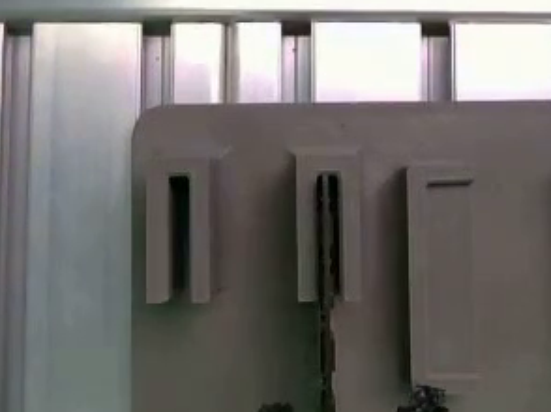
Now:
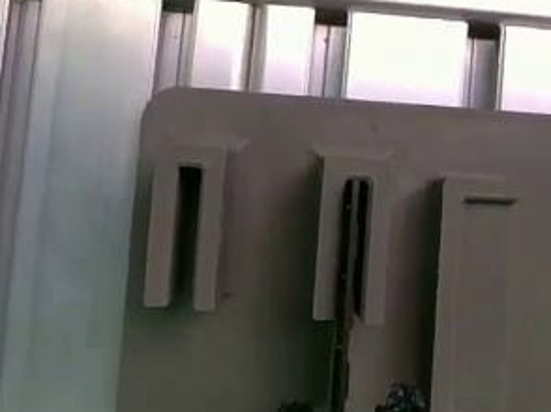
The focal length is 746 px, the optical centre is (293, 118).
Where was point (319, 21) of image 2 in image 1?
[286, 33]
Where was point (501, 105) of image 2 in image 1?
[456, 96]
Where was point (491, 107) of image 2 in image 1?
[448, 98]
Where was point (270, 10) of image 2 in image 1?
[241, 27]
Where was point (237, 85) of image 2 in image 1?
[216, 98]
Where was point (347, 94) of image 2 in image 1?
[316, 98]
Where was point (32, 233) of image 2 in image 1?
[42, 248]
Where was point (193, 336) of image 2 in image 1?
[195, 328]
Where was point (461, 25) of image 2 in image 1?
[414, 26]
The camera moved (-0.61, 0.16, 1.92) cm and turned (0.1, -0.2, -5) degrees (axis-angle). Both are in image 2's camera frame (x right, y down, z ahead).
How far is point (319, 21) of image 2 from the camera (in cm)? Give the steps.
Match in image 1: (286, 33)
Lens distortion: small
With the camera's turn undone = (286, 33) rotated by (-0.1, 0.2, 5) degrees = (296, 34)
Disparity in x = 296 - 319 = -23 px
Pixels from centre = 296 - 293 = 3 px
Depth = (focal length * move right - pixels from centre * move ahead) / disparity = (746 * (-0.61) - 3 * 1.92) / (-23) = (-455.06 - 5.76) / (-23) = -460.82 / (-23) = 20.0 cm
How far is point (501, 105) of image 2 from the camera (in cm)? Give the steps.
Match in image 1: (456, 96)
Lens distortion: small
With the camera's turn undone = (456, 96) rotated by (-0.1, 0.2, 5) degrees = (460, 112)
Disparity in x = 460 - 501 = -41 px
Pixels from centre = 460 - 293 = 167 px
Depth = (focal length * move right - pixels from centre * move ahead) / disparity = (746 * (-0.61) - 167 * 1.92) / (-41) = (-455.06 - 320.64) / (-41) = -775.7 / (-41) = 18.9 cm
